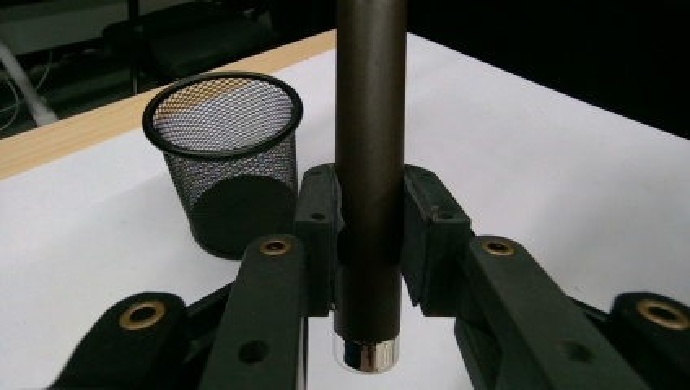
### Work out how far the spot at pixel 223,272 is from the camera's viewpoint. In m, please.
0.242 m.

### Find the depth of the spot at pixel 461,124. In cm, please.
38.4 cm.

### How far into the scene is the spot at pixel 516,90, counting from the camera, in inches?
17.5 in.

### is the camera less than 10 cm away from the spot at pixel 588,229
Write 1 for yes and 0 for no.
0

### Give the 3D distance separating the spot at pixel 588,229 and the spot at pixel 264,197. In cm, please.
26.1 cm.

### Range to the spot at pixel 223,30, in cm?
102.2 cm.

